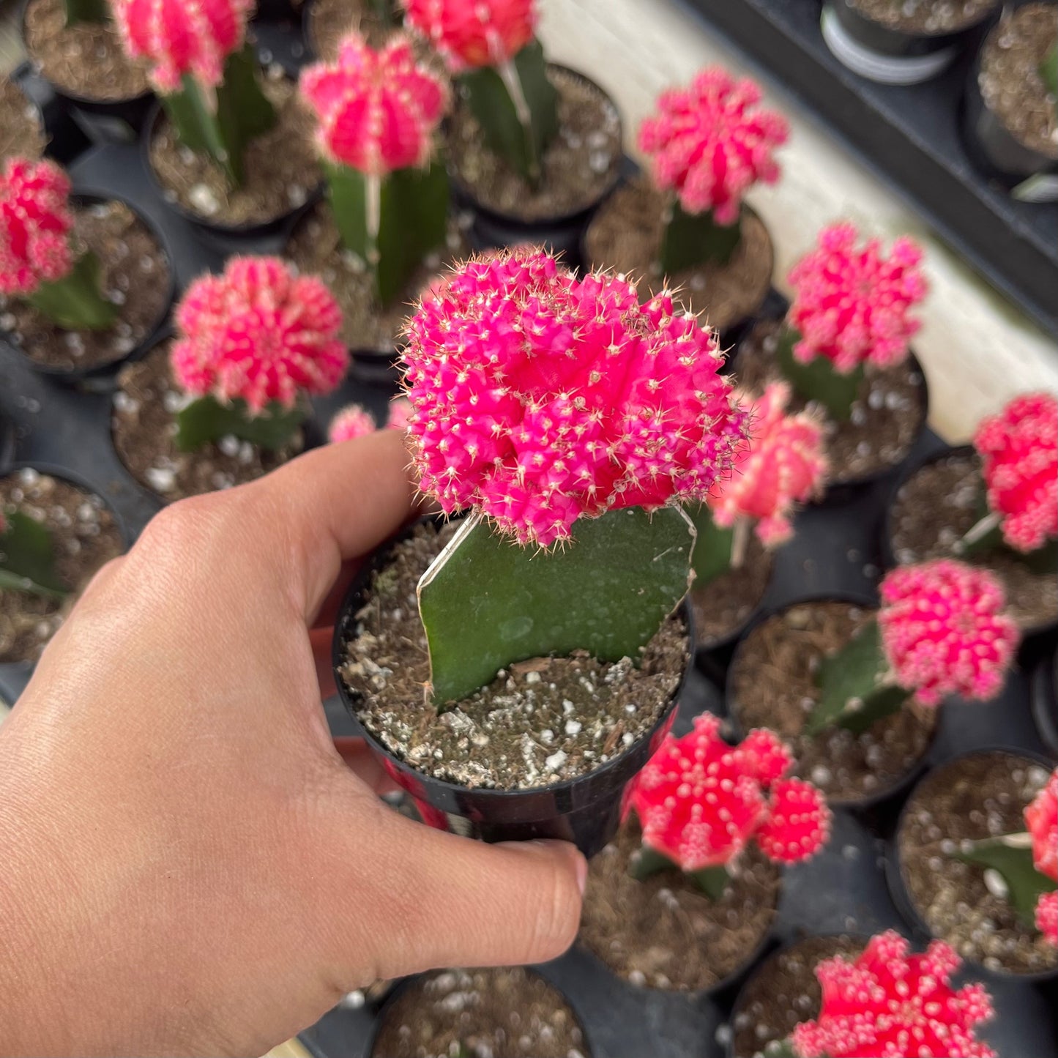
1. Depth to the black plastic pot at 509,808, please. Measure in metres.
The distance from the camera to the black plastic pot at 509,808 is 0.267 metres.
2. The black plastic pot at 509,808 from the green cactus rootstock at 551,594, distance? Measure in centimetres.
The straight-line distance between the black plastic pot at 509,808 and the green cactus rootstock at 551,594 is 4.1 centimetres.
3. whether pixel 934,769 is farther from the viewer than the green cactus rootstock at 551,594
yes
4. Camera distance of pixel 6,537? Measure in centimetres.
The camera sees pixel 6,537 at a depth of 36.8 centimetres.
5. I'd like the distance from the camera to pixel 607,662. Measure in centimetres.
In this image, the depth of pixel 607,662 is roughly 27.7 centimetres.
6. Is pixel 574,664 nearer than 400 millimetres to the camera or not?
yes
